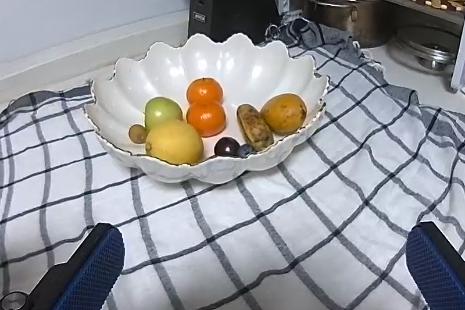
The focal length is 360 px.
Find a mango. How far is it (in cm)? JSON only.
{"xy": [284, 113], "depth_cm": 38.8}
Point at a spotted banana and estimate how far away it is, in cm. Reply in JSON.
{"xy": [255, 125], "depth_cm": 39.6}
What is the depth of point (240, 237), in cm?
31.2
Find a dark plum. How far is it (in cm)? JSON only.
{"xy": [228, 147], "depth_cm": 37.7}
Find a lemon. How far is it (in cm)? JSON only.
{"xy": [174, 142], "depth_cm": 33.3}
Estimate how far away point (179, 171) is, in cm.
31.3
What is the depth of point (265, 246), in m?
0.30
